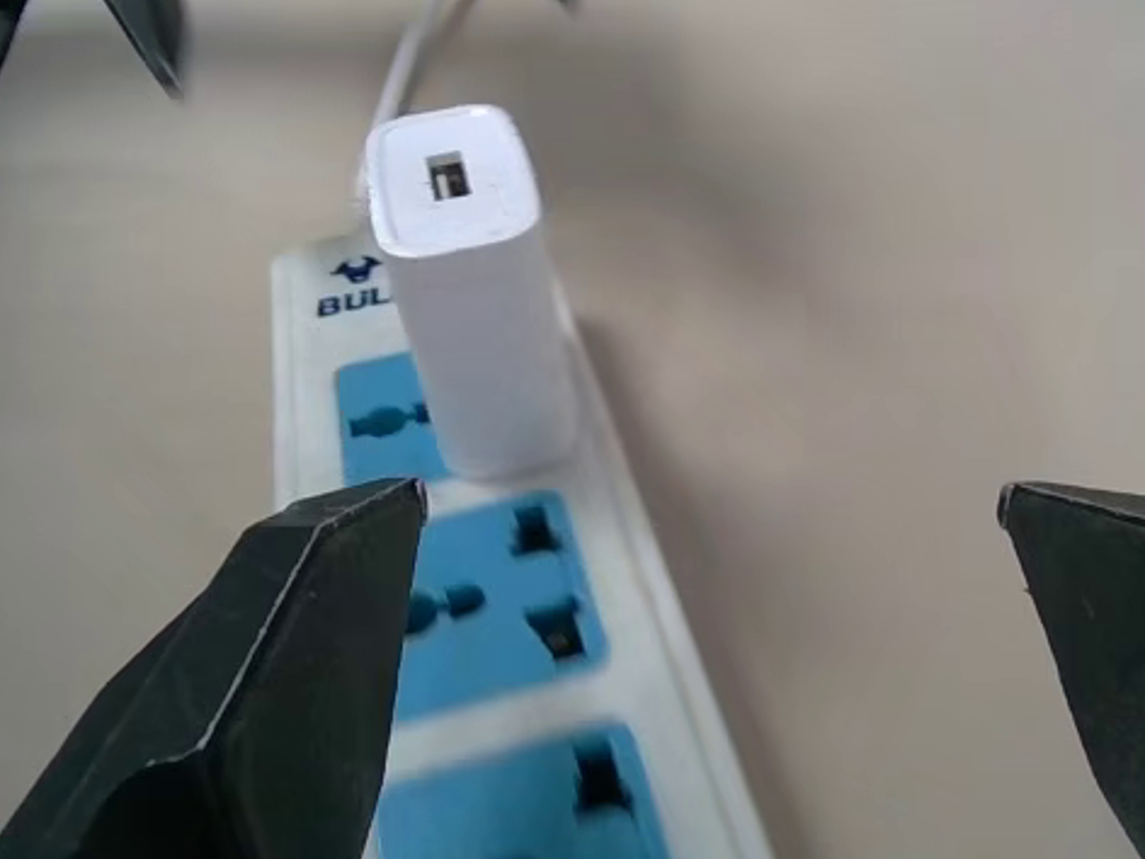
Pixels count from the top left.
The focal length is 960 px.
Operator: width of the white charger at (447,173) more than 5.6 cm?
Robot: Nope.
Operator: Compared to the white charger at (447,173), which way vertically is the power strip at (561,743) in the image, down or up?
Robot: Down.
